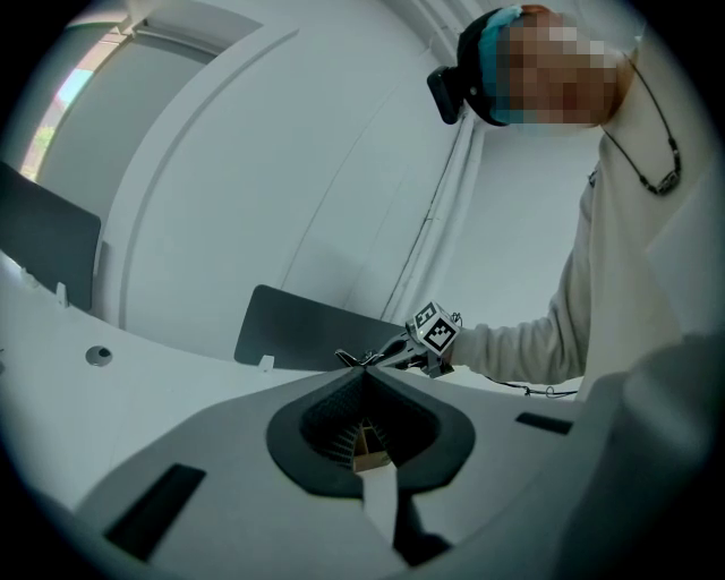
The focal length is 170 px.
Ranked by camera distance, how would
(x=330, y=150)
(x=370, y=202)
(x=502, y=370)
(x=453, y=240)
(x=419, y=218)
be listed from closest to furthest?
(x=502, y=370), (x=330, y=150), (x=370, y=202), (x=419, y=218), (x=453, y=240)

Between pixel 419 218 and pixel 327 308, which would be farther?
pixel 419 218

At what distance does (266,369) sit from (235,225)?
428mm

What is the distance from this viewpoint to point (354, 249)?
655mm

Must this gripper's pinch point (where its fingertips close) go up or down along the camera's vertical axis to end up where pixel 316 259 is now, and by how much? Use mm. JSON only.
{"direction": "up", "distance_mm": 145}

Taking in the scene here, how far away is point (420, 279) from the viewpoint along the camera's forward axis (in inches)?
31.22

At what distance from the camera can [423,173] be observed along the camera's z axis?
0.77 metres

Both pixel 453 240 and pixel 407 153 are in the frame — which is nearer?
pixel 407 153

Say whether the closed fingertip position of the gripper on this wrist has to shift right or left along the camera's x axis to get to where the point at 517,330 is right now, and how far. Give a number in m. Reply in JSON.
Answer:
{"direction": "right", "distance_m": 0.322}

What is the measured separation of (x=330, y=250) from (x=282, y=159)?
0.34 meters

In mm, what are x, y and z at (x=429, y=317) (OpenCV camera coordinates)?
(129, 62, 321)

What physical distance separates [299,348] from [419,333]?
1.222 ft

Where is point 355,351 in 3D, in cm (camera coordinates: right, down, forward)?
(-3.5, 25.6, 64.2)

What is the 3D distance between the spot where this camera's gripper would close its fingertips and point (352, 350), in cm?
56.0

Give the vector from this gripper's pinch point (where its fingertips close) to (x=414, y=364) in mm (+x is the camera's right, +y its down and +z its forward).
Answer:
(100, 116, 235)

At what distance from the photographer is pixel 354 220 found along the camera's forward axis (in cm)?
62.1

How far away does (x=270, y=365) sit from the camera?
0.44m

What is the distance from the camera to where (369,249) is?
700mm

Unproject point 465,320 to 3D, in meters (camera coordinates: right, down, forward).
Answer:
(0.632, 0.212, 0.975)

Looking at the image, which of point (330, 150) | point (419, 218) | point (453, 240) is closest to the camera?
point (330, 150)

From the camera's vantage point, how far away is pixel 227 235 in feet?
1.30

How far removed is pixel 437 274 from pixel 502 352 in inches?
26.69

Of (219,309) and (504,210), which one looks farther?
(504,210)

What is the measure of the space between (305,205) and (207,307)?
0.44 metres

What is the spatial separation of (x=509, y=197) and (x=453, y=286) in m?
0.80

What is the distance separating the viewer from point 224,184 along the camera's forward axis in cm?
35.1

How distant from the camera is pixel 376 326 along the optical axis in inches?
26.24
